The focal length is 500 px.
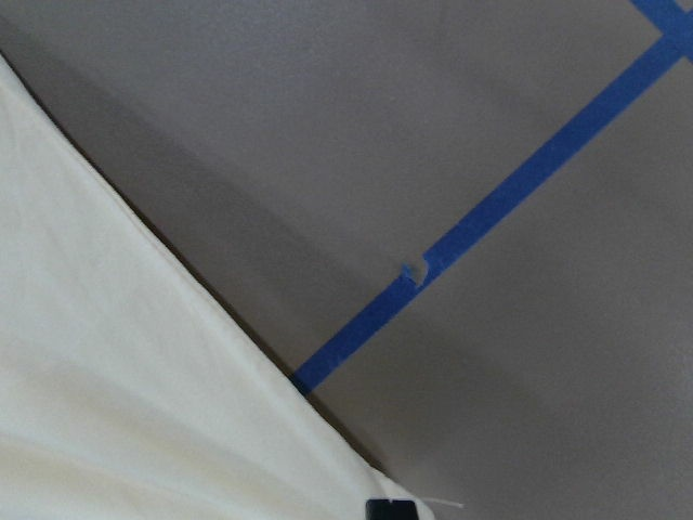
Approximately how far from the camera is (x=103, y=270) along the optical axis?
0.208 metres

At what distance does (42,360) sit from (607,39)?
0.833 ft

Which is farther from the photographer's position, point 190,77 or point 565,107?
point 190,77

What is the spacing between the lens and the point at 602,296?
18.3cm

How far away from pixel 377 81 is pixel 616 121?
88mm

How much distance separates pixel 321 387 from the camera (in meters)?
0.201

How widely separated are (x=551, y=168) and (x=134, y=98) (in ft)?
0.552

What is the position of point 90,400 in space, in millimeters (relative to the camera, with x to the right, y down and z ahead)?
(-105, 58, 205)

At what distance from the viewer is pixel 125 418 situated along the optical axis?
20.2 centimetres

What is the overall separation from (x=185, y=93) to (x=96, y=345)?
0.109 metres

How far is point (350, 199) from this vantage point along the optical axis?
7.71 inches

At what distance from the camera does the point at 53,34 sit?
212 mm

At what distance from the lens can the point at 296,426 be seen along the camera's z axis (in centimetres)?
19.0

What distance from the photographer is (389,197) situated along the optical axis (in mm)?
193

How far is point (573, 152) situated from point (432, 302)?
7.5cm

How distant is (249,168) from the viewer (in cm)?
20.1

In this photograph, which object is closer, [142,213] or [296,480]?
[296,480]

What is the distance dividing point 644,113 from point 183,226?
0.591 feet

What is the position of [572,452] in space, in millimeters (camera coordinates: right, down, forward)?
(84, 73, 187)

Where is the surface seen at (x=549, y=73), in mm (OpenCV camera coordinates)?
(74, -68, 182)
